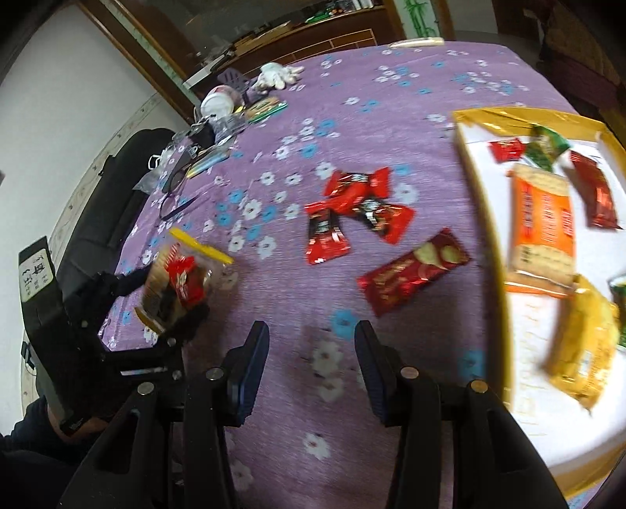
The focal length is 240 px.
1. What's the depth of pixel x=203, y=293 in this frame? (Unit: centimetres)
approximately 19 centimetres
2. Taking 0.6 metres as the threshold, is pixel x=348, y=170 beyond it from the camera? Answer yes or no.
no
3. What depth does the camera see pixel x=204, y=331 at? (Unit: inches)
approximately 9 inches
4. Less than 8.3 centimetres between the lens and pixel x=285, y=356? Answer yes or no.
no
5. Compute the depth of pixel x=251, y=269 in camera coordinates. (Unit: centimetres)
approximately 24 centimetres
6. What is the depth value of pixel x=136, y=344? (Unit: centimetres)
approximately 28 centimetres
